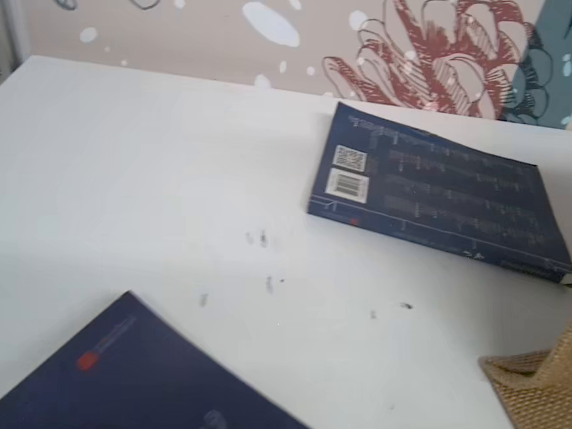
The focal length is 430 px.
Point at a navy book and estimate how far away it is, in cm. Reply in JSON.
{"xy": [404, 184], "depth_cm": 34.1}
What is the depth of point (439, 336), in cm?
25.1
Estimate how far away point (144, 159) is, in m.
0.332
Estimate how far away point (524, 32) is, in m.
0.468
